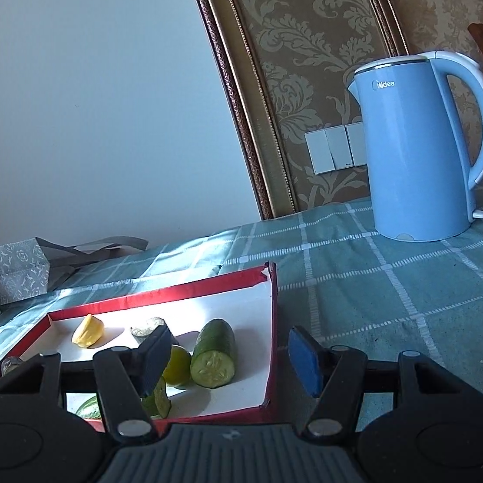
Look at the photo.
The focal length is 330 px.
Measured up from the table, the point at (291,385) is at 0.0 centimeters.
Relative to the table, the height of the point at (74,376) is 12.5 centimeters.
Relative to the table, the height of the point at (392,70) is 21.2 centimeters.
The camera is 17.3 centimeters above the table.
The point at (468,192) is 4.9 centimeters above the table.
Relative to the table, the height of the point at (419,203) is 4.7 centimeters.
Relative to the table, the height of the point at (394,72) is 20.9 centimeters.
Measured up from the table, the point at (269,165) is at 9.5 centimeters.
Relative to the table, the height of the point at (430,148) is 11.1 centimeters.
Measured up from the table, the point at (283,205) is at 0.0 centimeters.
